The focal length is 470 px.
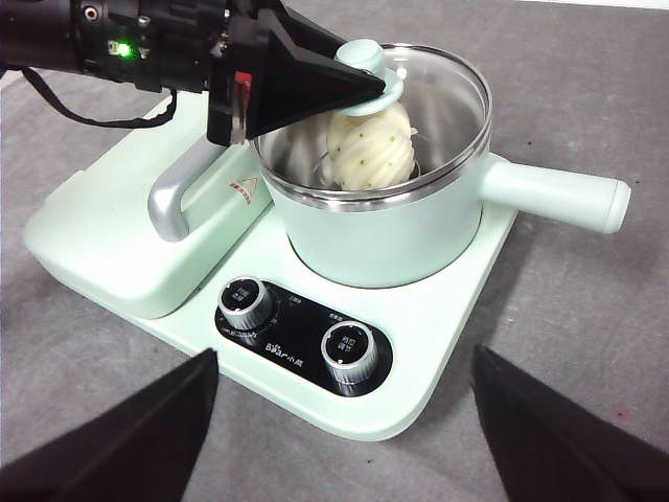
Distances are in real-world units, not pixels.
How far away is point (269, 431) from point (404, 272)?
149mm

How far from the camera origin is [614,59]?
0.54 meters

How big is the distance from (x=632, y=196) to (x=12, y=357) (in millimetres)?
565

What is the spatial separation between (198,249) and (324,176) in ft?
0.36

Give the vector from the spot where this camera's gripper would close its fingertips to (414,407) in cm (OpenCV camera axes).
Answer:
(4.1, 6.3, 15.3)

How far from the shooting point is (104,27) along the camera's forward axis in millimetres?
248

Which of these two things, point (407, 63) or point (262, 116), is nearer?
point (262, 116)

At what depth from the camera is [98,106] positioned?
68.5 centimetres

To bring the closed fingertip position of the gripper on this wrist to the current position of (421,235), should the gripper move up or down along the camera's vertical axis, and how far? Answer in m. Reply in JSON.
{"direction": "up", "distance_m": 0.038}

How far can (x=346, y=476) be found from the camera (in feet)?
1.02

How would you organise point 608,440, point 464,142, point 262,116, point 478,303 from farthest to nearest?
point 478,303 → point 464,142 → point 262,116 → point 608,440

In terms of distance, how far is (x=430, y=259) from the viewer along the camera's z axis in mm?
319

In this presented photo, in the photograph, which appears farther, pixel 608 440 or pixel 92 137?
pixel 92 137

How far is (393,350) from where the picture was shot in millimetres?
300

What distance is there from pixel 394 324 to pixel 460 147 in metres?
0.13

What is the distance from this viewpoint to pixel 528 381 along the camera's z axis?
3.93 inches

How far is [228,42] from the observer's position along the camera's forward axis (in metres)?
0.25

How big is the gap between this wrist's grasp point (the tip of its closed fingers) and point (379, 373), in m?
0.17

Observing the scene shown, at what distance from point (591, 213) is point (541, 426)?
0.22 meters

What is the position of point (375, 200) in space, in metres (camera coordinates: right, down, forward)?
(0.019, -0.028, 0.267)

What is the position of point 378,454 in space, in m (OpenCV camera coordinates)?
(0.024, 0.136, 0.315)

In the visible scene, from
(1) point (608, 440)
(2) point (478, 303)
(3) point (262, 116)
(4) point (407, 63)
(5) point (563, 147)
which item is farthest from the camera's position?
(5) point (563, 147)

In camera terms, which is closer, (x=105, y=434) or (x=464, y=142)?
(x=105, y=434)

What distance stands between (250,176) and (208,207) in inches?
1.81

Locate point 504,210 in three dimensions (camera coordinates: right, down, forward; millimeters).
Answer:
(122, -29, 356)

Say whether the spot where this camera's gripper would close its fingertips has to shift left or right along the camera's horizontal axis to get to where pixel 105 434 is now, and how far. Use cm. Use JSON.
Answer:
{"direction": "left", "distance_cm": 4.1}

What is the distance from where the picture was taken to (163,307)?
340mm
